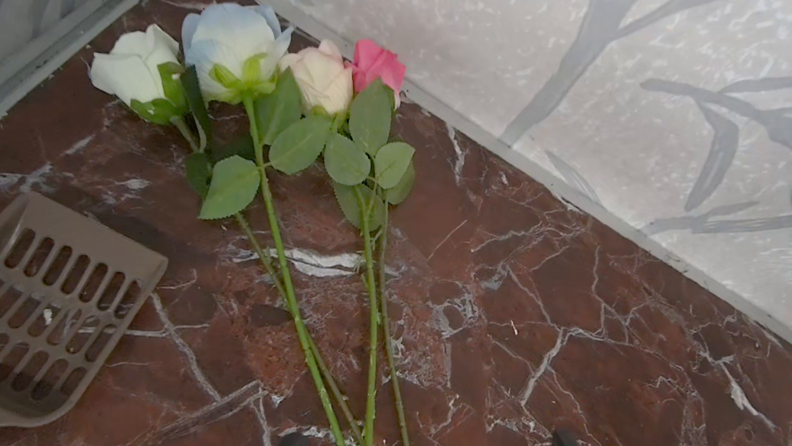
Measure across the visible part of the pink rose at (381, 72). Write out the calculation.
Physical size ≈ 4.4 cm
Opposite edges: (354, 67), (404, 77)
Size in pixels = sqrt((404 - 354)^2 + (77 - 67)^2) = 51 px
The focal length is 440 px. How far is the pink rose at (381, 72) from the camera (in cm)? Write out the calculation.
Depth = focal length * physical size / size in pixels = 440 * 4.4 / 51 = 38.0 cm
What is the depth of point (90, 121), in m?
0.311
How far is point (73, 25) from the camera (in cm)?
38.5
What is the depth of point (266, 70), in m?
0.336
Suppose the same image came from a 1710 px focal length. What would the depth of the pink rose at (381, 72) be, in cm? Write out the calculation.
Depth = focal length * physical size / size in pixels = 1710 * 4.4 / 51 = 147.5 cm
